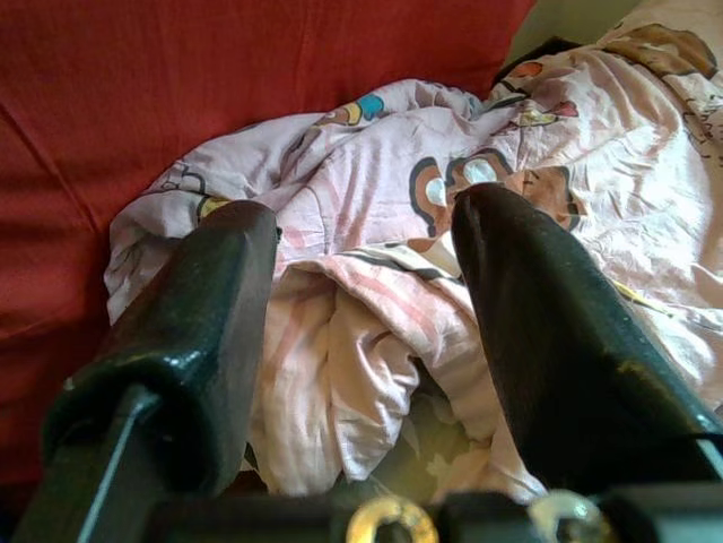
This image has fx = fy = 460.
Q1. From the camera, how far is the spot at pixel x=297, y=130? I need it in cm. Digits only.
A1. 49.8

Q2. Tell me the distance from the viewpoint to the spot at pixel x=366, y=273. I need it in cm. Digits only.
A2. 33.0

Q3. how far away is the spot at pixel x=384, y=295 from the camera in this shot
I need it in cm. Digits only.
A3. 32.1

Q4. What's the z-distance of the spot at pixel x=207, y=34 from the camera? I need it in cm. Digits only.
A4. 35.1

